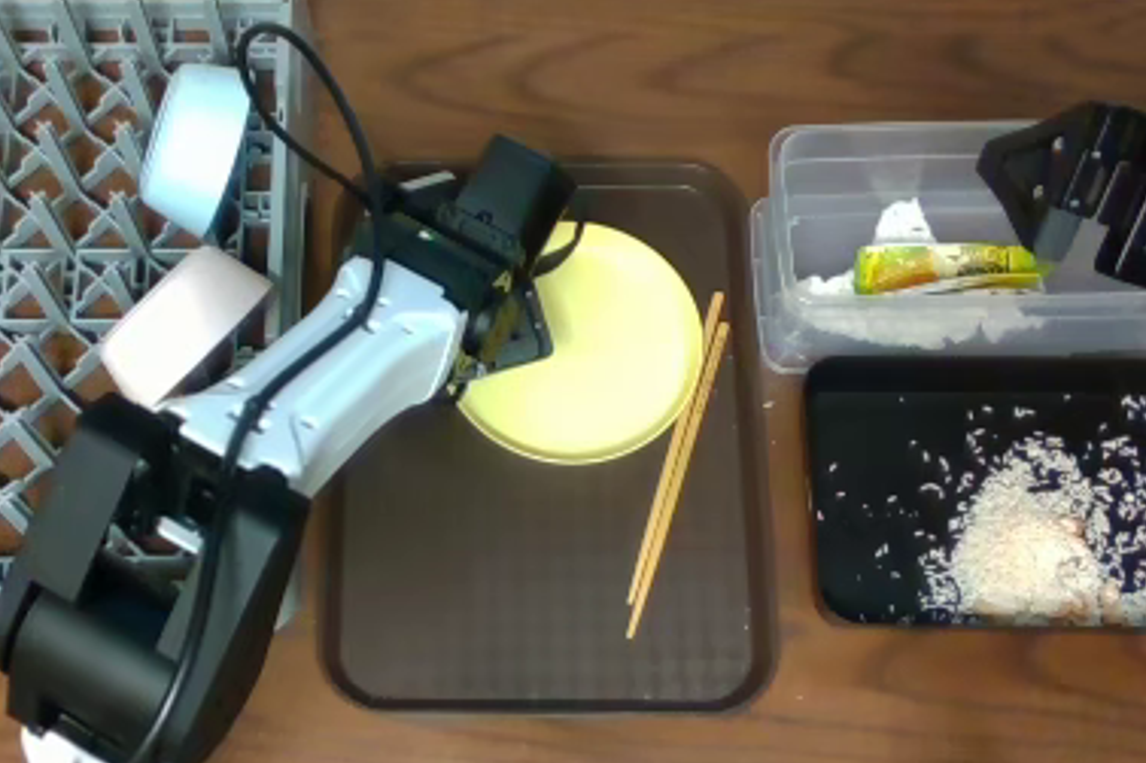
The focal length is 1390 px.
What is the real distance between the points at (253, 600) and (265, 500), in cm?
3.6
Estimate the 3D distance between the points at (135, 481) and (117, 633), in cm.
6.1
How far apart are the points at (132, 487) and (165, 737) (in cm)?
9.9
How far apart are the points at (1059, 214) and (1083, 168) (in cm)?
2.2
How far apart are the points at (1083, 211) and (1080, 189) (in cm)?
1.0
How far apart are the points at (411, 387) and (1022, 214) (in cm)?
28.1
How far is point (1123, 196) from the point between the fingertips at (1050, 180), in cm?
4.7
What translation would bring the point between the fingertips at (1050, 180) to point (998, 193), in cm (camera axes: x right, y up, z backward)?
-4.3, -1.4, 4.3
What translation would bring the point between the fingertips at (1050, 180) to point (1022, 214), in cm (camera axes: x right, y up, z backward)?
-4.3, -2.8, 6.9
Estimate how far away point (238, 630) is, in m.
0.502
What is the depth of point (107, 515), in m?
0.508
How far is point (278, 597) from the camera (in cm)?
53.2
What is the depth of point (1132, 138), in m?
0.583
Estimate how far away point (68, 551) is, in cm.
51.4
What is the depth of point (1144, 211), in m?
0.573
